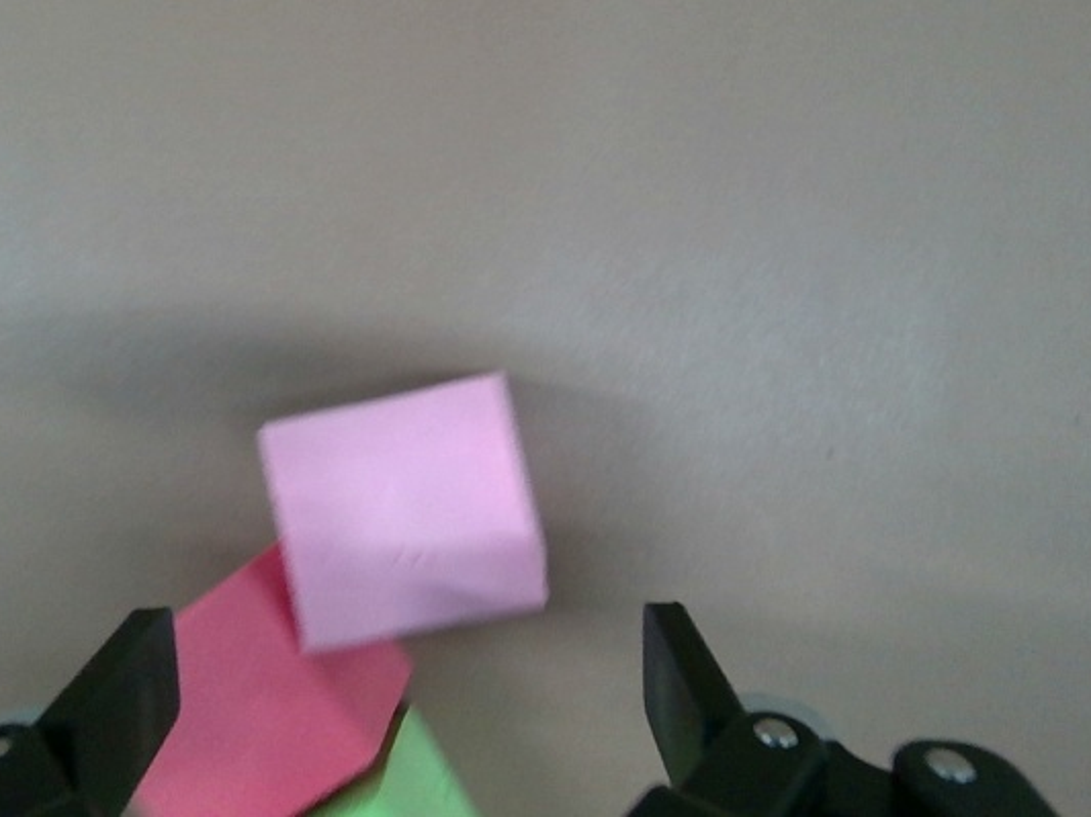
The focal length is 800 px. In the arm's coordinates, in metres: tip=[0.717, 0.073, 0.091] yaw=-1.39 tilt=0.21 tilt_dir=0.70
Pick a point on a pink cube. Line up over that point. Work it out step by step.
Pink cube: pixel (402, 494)
Going straight down, the gripper lands at: (437, 571)
Offset right in the picture: about -0.009 m
Offset up in the picture: about 0.020 m
Picture right, in the arm's axes = (cos(yaw), sin(yaw)) = (cos(-1.39), sin(-1.39)) = (0.180, -0.984)
Picture up, in the arm's axes = (-sin(yaw), cos(yaw)) = (0.984, 0.180)
Move = offset right * picture right + offset up * picture up = -0.009 * (0.180, -0.984) + 0.020 * (0.984, 0.180) = (0.018, 0.012) m
New position = tip + move = (0.717, 0.073) + (0.018, 0.012) = (0.735, 0.085) m
Length of the move = sqrt(0.018^2 + 0.012^2) = 0.022 m
Lined up to begin with (within 0.02 m)? 0.022 >= 0.02, so no
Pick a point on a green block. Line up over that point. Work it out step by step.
Green block: pixel (410, 781)
Going straight down, the gripper lands at: (437, 571)
Offset right in the picture: about -0.014 m
Offset up in the picture: about -0.072 m
Picture right, in the arm's axes = (cos(yaw), sin(yaw)) = (cos(-1.39), sin(-1.39)) = (0.180, -0.984)
Picture up, in the arm's axes = (-sin(yaw), cos(yaw)) = (0.984, 0.180)
Move = offset right * picture right + offset up * picture up = -0.014 * (0.180, -0.984) + (-0.072) * (0.984, 0.180) = (-0.073, 0.001) m
New position = tip + move = (0.717, 0.073) + (-0.073, 0.001) = (0.644, 0.074) m
Length of the move = sqrt((-0.073)^2 + 0.001^2) = 0.073 m
Lined up to begin with (within 0.02 m)? 0.073 >= 0.02, so no
